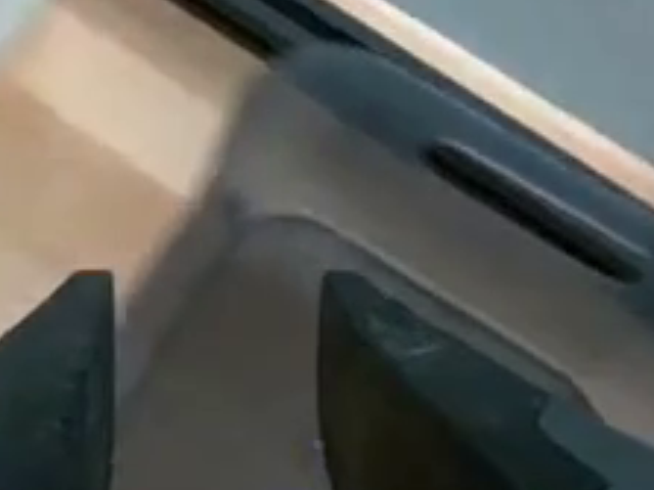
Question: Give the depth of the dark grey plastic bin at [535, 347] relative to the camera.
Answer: 28.5 centimetres.

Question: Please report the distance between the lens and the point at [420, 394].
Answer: 8.0 centimetres.

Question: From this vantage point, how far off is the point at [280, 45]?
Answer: 28.5 centimetres.

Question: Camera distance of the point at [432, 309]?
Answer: 28.3 centimetres.

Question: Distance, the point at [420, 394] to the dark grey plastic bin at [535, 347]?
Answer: 21.1 centimetres.

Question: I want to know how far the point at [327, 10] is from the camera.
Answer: 28.3 centimetres.

